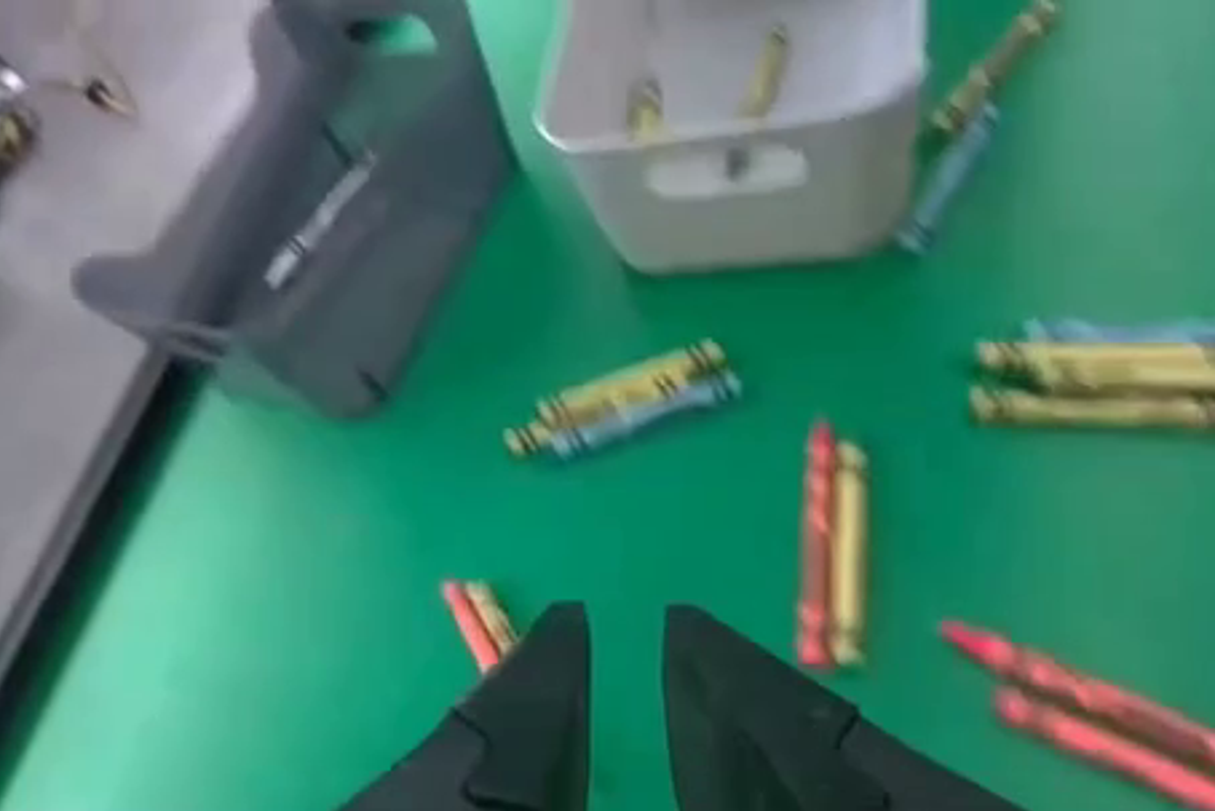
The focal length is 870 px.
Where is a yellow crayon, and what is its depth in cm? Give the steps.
Position in the image: (852, 459)
Edges: (848, 442), (848, 665)
Apparent size = 665 - 442 = 223 px
Actual size: about 7.9 cm
Depth = focal length * actual size / apparent size = 870 * 7.9 / 223 = 30.8 cm
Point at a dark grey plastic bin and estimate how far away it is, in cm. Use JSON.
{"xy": [376, 172], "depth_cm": 35.9}
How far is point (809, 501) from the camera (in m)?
0.307
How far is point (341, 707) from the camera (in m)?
0.339
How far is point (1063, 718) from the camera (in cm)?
24.8
